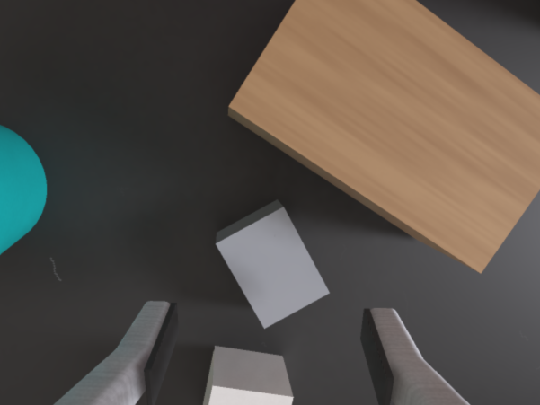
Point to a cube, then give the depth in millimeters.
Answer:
(247, 383), 159 millimeters

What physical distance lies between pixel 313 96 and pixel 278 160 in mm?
51

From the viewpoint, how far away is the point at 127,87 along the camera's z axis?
163 mm

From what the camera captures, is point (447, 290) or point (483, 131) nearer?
point (483, 131)

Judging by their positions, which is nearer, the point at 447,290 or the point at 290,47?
the point at 290,47

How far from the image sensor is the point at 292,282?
0.530 ft

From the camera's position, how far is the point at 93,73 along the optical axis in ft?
0.529

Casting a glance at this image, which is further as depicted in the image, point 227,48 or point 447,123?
point 227,48

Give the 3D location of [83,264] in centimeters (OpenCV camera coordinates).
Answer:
(-7.6, 2.5, 17.1)

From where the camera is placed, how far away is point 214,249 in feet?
0.578

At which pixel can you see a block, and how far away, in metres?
(270, 263), 0.159 metres

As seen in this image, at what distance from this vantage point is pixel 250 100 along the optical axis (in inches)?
4.84

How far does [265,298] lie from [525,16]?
15.5 centimetres

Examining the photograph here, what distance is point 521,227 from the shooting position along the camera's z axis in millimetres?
189

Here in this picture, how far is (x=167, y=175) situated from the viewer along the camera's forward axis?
0.557ft

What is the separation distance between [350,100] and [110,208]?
4.07 inches

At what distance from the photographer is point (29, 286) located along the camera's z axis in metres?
0.171

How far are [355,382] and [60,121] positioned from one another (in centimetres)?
16.6

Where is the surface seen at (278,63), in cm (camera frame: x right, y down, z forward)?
(0.2, -4.0, 12.2)
